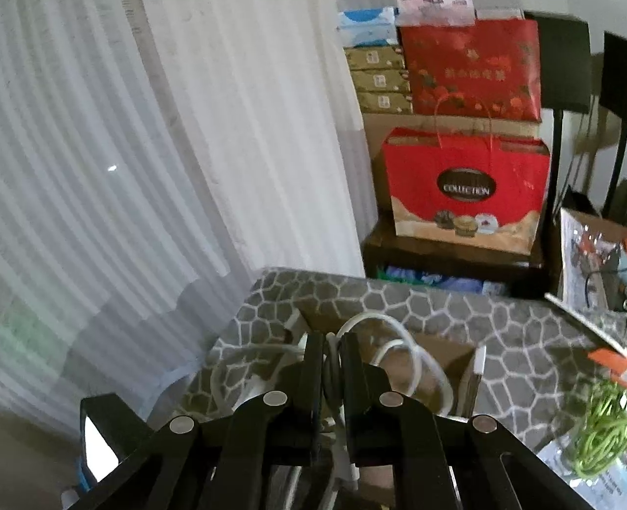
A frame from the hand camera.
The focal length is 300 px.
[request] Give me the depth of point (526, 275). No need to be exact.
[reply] Estimated at 54 centimetres.
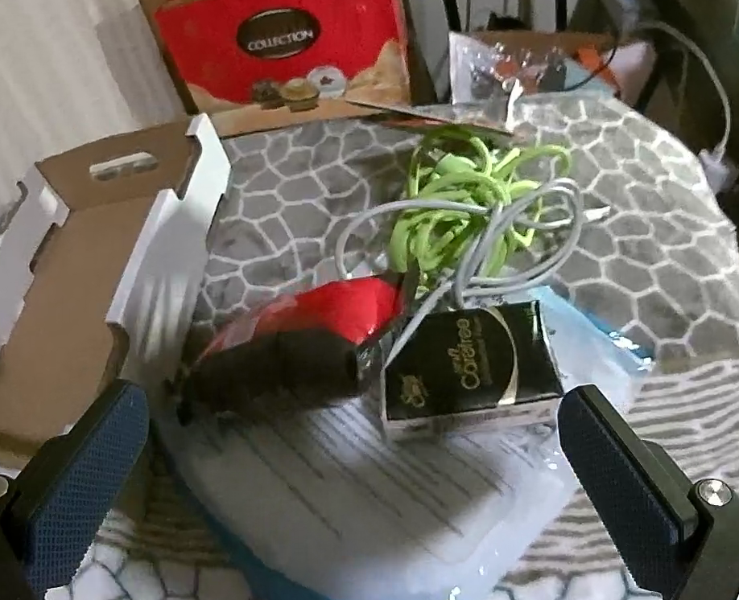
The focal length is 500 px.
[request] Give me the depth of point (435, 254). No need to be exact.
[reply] Estimated at 23 centimetres.
